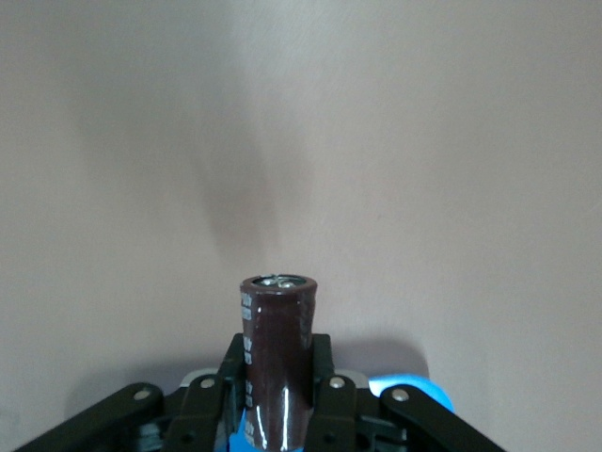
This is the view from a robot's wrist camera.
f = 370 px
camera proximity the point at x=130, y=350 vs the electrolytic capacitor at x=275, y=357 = the electrolytic capacitor at x=275, y=357
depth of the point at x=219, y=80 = 231 mm
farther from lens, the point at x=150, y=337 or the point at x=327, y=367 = the point at x=150, y=337
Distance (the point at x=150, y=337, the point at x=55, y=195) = 113 mm
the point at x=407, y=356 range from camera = 267 mm
